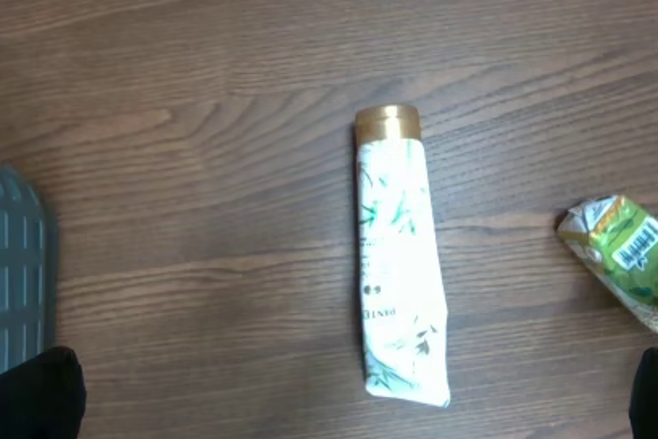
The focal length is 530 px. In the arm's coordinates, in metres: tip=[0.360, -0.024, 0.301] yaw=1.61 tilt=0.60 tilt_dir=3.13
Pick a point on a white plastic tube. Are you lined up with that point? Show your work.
White plastic tube: at (400, 273)
Spot straight below the gripper: (332, 295)
Gap right in the picture: about 0.046 m
Gap up in the picture: about 0.017 m
Picture right, in the arm's axes = (cos(yaw), sin(yaw)) = (cos(1.61), sin(1.61)) = (-0.039, 0.999)
Picture up, in the arm's axes = (-sin(yaw), cos(yaw)) = (-0.999, -0.039)
Move = gap right * picture right + gap up * picture up = 0.046 * (-0.039, 0.999) + 0.017 * (-0.999, -0.039) = (-0.019, 0.045) m
Target = tip + move = (0.360, -0.024) + (-0.019, 0.045) = (0.341, 0.021) m
Distance to move = sqrt((-0.019)^2 + 0.045^2) = 0.049 m
Lined up (within 0.02 m)? 0.049 >= 0.02, so no
